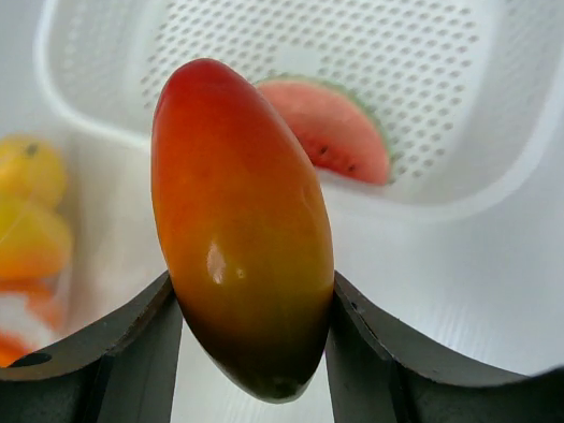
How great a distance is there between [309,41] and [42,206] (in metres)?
0.255

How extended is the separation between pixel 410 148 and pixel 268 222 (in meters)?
0.255

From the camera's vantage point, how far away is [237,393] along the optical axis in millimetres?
330

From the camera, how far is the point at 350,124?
1.004 feet

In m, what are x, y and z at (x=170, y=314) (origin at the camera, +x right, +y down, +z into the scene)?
(-0.031, 0.028, 0.113)

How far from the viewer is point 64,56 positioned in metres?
0.318

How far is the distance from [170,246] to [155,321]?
23 millimetres

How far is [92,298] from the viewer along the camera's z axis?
35.9 centimetres

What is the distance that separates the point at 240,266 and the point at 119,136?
216mm

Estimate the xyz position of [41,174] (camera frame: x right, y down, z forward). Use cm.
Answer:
(-19.0, -2.9, 32.3)

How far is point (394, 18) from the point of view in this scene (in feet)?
1.149

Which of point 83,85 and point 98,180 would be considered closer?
point 83,85

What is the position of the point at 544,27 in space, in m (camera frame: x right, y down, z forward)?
(0.168, -0.118, 0.277)

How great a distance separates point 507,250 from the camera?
1.037 feet

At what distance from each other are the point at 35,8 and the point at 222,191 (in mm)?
430

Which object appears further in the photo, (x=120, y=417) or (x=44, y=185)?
(x=44, y=185)

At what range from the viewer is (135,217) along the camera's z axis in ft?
1.193

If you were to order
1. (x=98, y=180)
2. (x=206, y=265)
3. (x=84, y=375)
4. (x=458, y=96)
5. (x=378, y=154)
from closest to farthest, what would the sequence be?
1. (x=84, y=375)
2. (x=206, y=265)
3. (x=378, y=154)
4. (x=458, y=96)
5. (x=98, y=180)

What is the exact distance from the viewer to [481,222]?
32.2 centimetres

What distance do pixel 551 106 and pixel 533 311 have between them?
14.9cm

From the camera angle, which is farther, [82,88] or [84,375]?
[82,88]

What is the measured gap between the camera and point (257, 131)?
12.1 cm

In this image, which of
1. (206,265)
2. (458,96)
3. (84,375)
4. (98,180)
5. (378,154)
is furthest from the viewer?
(98,180)
